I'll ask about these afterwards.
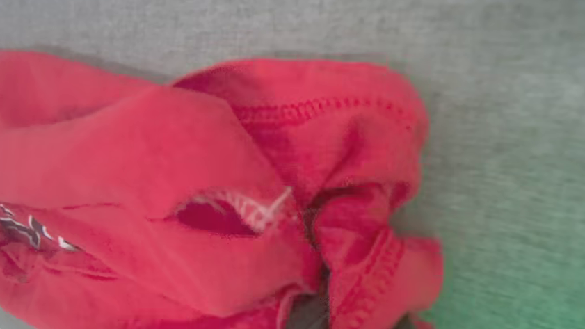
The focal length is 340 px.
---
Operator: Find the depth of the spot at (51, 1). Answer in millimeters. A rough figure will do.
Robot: About 175 mm.
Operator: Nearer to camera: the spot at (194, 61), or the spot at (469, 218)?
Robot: The spot at (469, 218).
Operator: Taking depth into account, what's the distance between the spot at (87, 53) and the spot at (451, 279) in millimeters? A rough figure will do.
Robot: About 167 mm.
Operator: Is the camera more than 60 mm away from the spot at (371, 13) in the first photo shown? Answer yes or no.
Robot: Yes.
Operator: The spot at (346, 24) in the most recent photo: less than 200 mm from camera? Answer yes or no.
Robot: Yes.
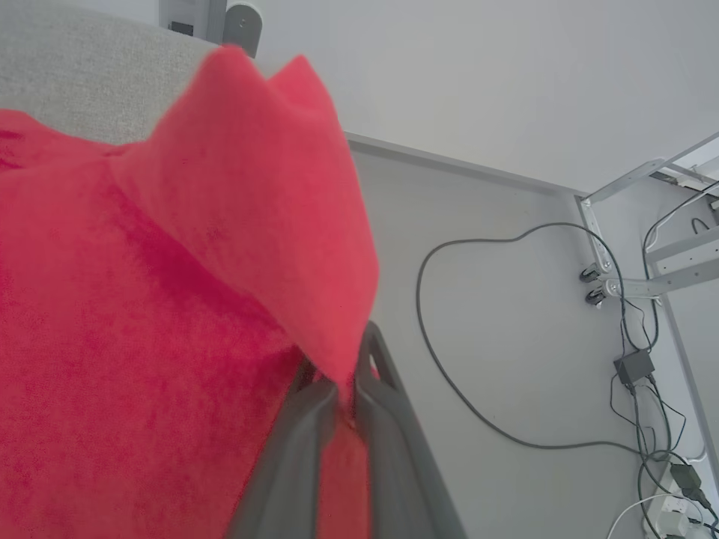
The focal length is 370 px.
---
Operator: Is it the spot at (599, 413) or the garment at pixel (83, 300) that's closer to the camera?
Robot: The garment at pixel (83, 300).
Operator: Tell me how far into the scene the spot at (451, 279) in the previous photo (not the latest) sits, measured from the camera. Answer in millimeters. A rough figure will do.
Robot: About 83 mm.
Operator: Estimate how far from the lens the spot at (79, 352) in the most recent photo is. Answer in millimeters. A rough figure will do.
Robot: About 119 mm.
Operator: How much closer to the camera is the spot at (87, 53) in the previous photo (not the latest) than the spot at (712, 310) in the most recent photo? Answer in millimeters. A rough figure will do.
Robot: 470 mm.
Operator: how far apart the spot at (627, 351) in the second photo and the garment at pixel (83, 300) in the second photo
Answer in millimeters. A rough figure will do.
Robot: About 668 mm.
